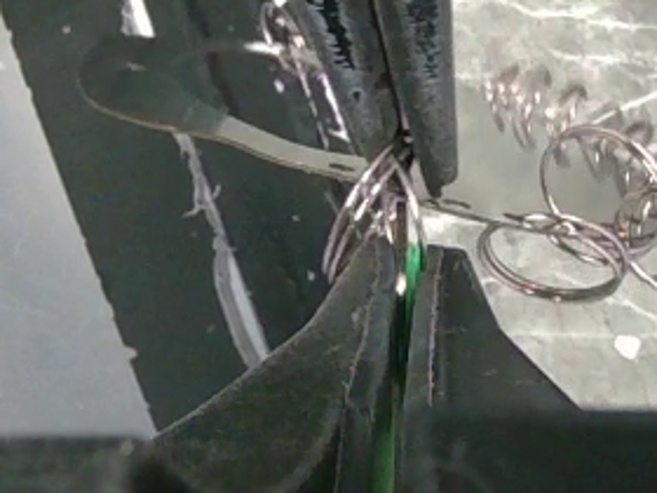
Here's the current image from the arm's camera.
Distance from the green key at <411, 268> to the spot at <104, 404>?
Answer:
12.9 inches
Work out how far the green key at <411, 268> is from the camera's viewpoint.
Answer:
5.2 inches
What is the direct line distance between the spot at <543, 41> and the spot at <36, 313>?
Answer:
9.2 inches
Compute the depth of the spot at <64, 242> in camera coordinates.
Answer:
17.1 inches
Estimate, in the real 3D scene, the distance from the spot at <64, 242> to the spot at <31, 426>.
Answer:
3.0 inches
